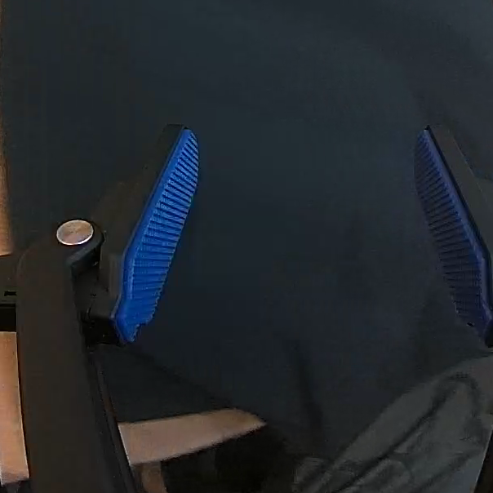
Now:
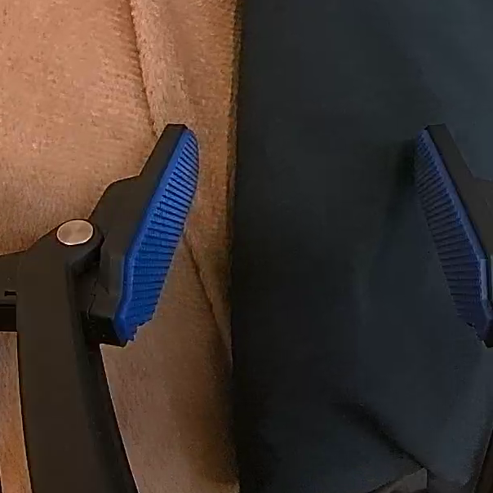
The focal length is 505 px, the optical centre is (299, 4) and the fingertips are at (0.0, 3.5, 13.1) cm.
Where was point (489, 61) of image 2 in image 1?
[239, 33]
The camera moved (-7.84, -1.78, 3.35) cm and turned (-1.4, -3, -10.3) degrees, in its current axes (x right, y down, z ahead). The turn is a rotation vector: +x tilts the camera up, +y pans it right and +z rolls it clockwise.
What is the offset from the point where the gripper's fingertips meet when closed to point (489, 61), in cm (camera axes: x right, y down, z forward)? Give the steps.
Same point in image 1: (239, 33)
Lens distortion: significant, but it mostly cancels in the depth
Without the rotation = (239, 33) rotated by (1.4, 3, 10.3) degrees = (262, 12)
Shift in x = 262 - 489 = -227 px
Pixels from centre = 262 - 299 = -37 px
Depth = (focal length * move right - pixels from centre * move ahead) / shift = (505 * (-7.84) - (-37) * 3.35) / (-227) = (-3959.2 - (-123.95)) / (-227) = -3835.25 / (-227) = 16.9 cm
Right of the camera: about 6.7 cm
Down from the camera: about 2.0 cm
Offset = (right, down, depth) - fingertips = (6.7, 2.0, 16.9) - (0.0, 3.5, 13.1) = (6.7, -1.5, 3.8) cm
Is that point where the fingertips would close? no
